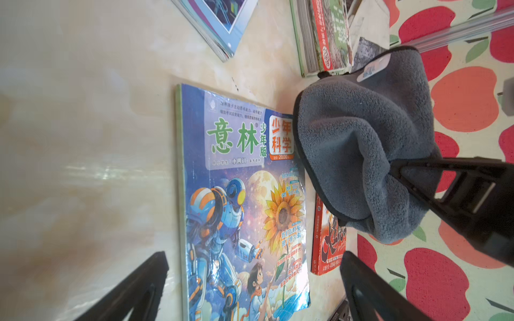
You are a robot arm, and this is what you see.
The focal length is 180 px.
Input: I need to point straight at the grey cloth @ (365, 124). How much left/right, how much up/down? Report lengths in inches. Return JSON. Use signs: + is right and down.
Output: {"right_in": 4.4, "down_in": -1.4}
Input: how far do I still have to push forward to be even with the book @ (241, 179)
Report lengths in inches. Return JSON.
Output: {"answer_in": 3.6}
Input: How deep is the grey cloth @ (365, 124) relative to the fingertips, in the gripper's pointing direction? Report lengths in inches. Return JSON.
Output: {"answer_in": 4.4}
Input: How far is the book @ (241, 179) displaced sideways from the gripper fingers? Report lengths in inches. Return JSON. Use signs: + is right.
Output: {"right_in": -0.5}
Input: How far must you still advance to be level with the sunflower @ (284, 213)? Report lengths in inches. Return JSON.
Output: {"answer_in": 4.7}
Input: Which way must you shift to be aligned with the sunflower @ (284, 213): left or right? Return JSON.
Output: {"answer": "right"}
